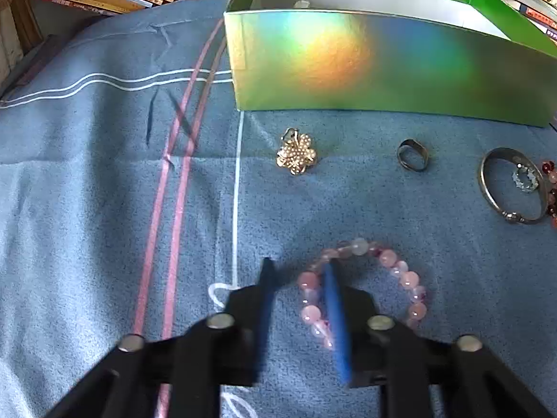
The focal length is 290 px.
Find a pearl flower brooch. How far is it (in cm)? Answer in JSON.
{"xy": [296, 158], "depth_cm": 15.6}
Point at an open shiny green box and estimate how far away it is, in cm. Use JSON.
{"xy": [394, 71], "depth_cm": 16.4}
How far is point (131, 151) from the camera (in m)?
0.173
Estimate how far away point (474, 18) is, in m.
0.277
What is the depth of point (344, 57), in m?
0.158
